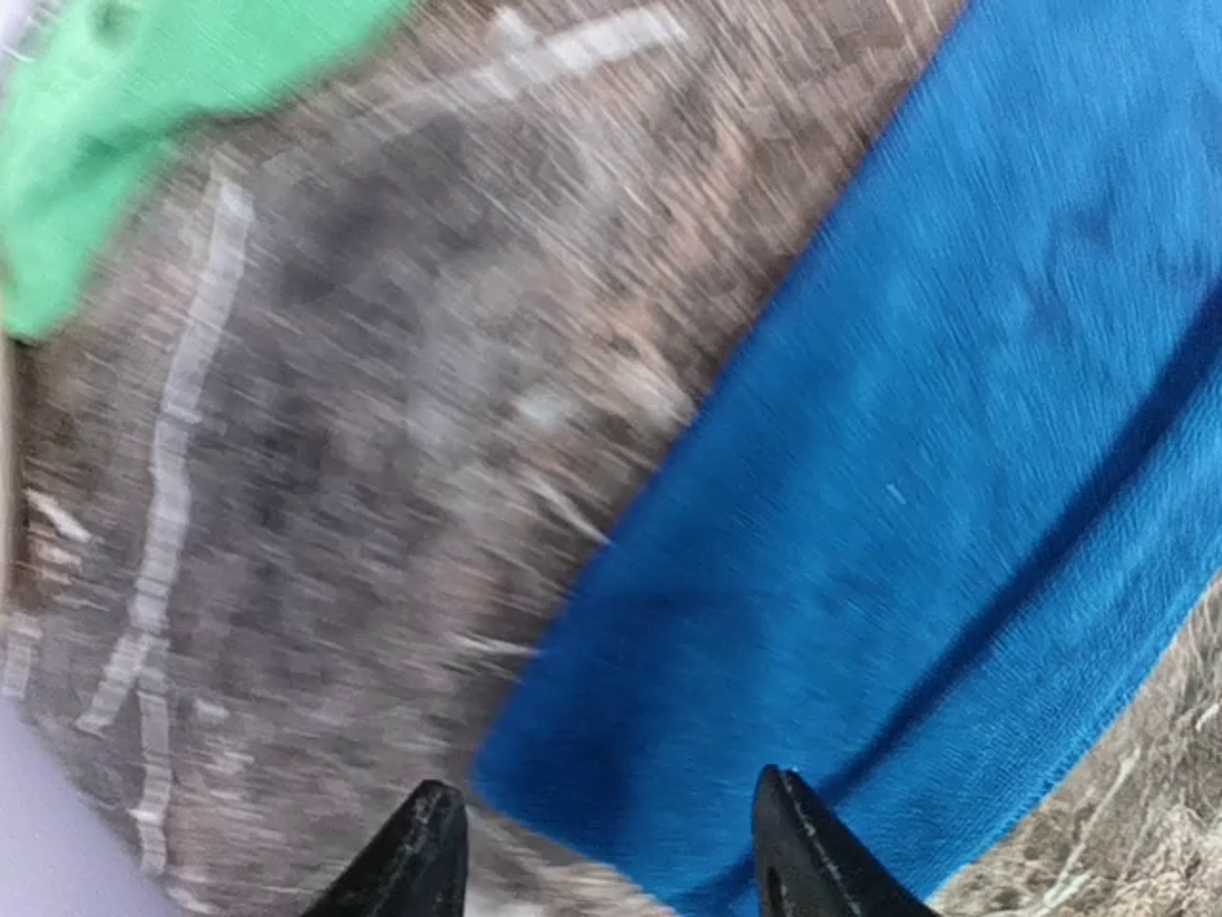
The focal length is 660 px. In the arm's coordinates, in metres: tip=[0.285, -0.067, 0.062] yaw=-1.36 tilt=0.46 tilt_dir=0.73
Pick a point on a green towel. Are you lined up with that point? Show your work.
Green towel: pixel (121, 77)
Spot straight below the gripper: (658, 702)
Offset right in the image ≈ -0.137 m
Offset up in the image ≈ 0.162 m
Image right, in the arm's axes = (cos(yaw), sin(yaw)) = (cos(-1.36), sin(-1.36)) = (0.209, -0.978)
Image up, in the arm's axes = (-sin(yaw), cos(yaw)) = (0.978, 0.209)
Move = offset right × image right + offset up × image up = -0.137 × (0.209, -0.978) + 0.162 × (0.978, 0.209) = (0.130, 0.168) m
Target = tip + move = (0.285, -0.067) + (0.130, 0.168) = (0.415, 0.101) m
Distance to move = √(0.130² + 0.168²) = 0.212 m
Lined up (within 0.02 m)? 0.212 ≥ 0.02, so no
